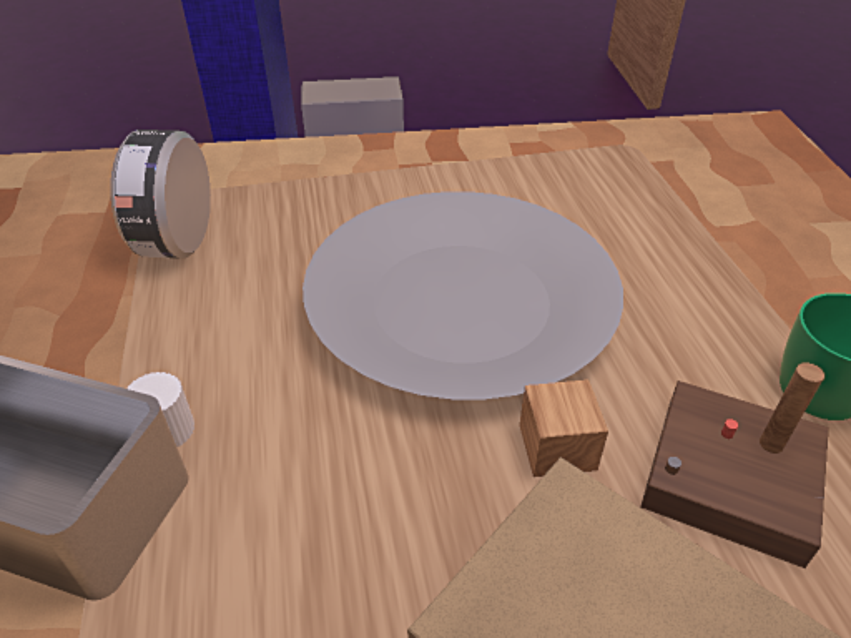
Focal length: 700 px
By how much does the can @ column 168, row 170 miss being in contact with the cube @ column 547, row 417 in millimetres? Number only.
248

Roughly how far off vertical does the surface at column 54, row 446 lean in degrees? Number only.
90

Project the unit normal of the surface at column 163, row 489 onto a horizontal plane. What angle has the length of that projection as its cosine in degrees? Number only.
0

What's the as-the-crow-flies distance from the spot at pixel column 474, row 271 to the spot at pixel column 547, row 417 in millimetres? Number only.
156

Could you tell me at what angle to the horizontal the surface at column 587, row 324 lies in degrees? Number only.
25

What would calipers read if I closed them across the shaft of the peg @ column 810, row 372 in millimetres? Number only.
11

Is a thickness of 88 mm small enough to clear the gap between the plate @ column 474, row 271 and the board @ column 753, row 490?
no

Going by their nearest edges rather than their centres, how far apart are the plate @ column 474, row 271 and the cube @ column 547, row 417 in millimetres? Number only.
4

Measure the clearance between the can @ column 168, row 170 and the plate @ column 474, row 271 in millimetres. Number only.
88

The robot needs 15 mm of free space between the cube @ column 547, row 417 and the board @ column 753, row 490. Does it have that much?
yes

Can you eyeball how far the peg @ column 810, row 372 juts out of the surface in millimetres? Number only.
53

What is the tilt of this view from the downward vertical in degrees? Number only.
47

